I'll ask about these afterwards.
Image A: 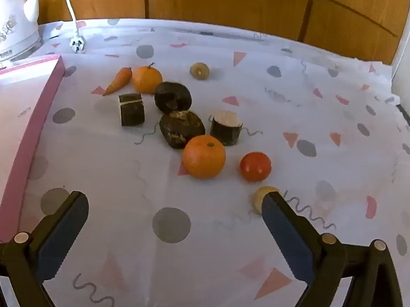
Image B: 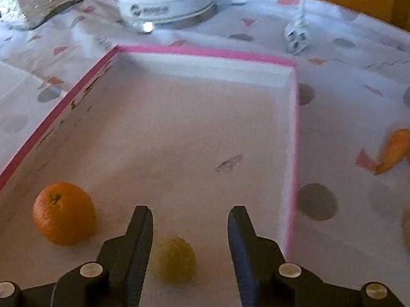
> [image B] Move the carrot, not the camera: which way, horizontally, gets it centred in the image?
left
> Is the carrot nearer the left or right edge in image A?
left
